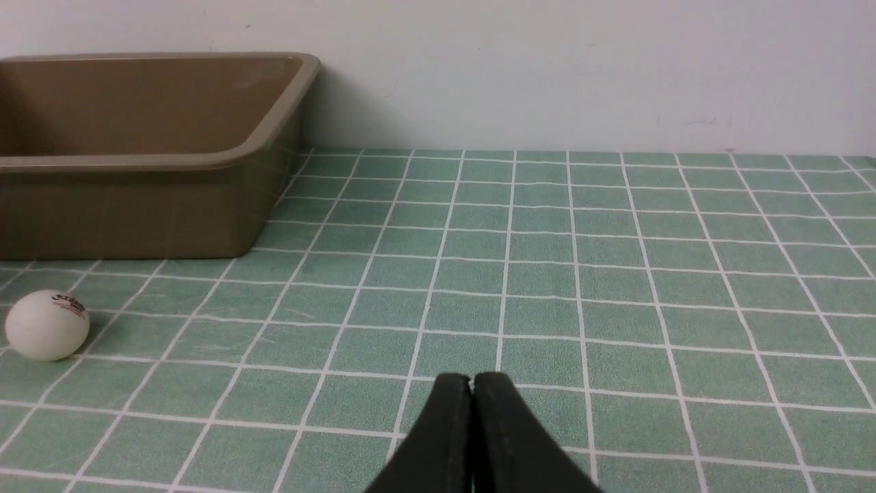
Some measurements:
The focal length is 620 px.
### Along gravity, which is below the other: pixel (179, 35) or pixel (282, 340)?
Pixel (282, 340).

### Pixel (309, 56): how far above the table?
Roughly 3.7 inches.

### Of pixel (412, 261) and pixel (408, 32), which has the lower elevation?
Pixel (412, 261).

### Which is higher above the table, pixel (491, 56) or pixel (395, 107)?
Pixel (491, 56).

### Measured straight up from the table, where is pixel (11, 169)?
Roughly 3.5 inches.

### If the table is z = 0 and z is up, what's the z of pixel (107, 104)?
Roughly 2.2 inches.

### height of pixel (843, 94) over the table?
Roughly 2.3 inches.

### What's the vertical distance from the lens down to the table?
Roughly 9.9 inches.

